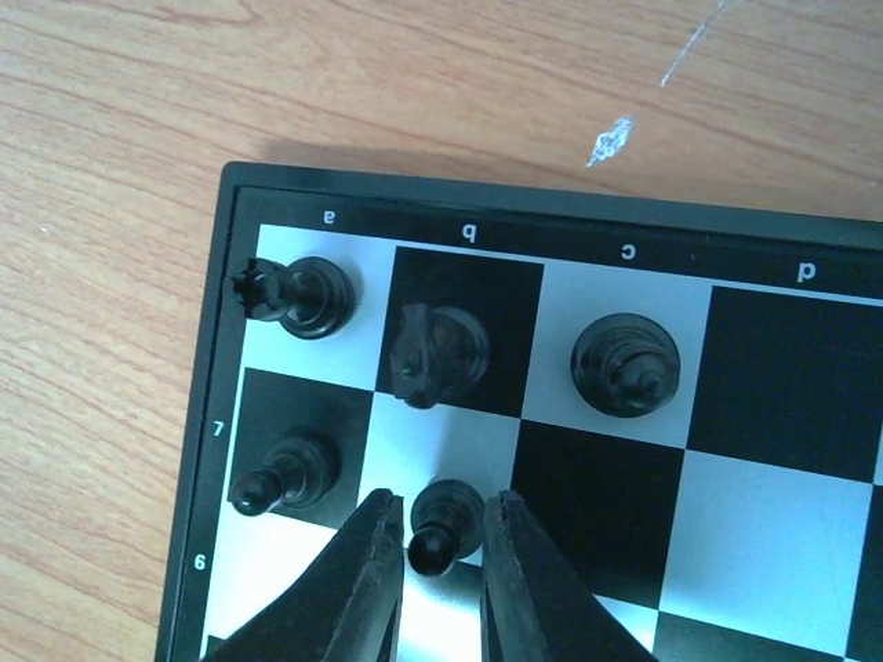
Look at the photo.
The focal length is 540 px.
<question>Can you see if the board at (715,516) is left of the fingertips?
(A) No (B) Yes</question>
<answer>(A) No</answer>
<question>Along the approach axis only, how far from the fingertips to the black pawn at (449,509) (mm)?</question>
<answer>8 mm</answer>
